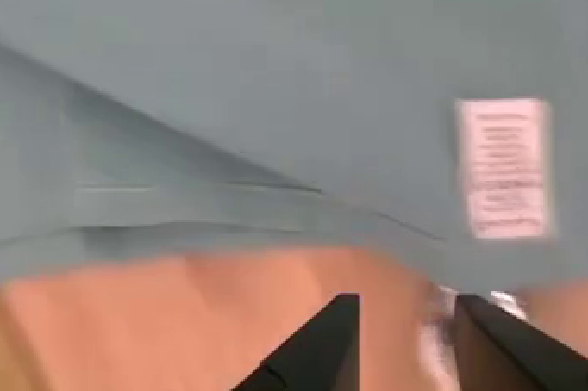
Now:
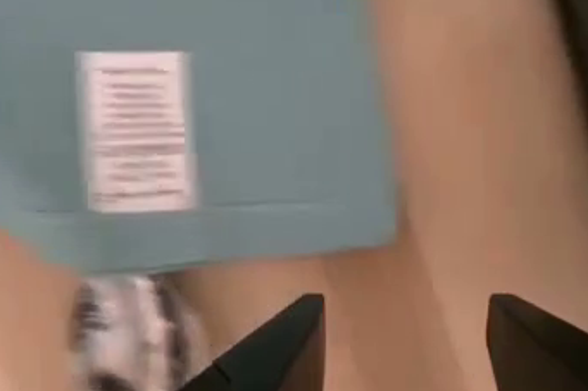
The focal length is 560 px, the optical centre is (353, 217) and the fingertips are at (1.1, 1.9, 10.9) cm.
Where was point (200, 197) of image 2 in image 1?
[555, 226]
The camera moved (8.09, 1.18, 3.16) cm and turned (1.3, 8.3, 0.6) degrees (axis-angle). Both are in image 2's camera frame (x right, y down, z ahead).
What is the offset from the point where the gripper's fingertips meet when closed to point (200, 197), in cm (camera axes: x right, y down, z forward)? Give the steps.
In image 1: (555, 226)
Lens distortion: small
Without the rotation = (555, 226) rotated by (-1.3, -8.3, -0.6) degrees = (468, 237)
Disparity in x = 468 − 200 = 268 px
Pixels from centre = 468 − 353 = 115 px
Depth = (focal length × move right − pixels from centre × move ahead) ÷ disparity = (560 × 8.09 − 115 × 3.16) ÷ 268 = (4530.4 − 363.4) ÷ 268 = 4167 ÷ 268 = 15.5 cm
Right of the camera = (x − centre x) × depth ÷ focal length = (200 − 353) × 15.5 ÷ 560 = -4.2 cm
Down from the camera = (y − centre y) × depth ÷ focal length = (197 − 217) × 15.5 ÷ 560 = -0.6 cm
From the fingertips = (right, down, depth) − fingertips = (-4.2, -0.6, 15.5) − (1.1, 1.9, 10.9) = (-5.3, -2.5, 4.6) cm
Between the fingers? no
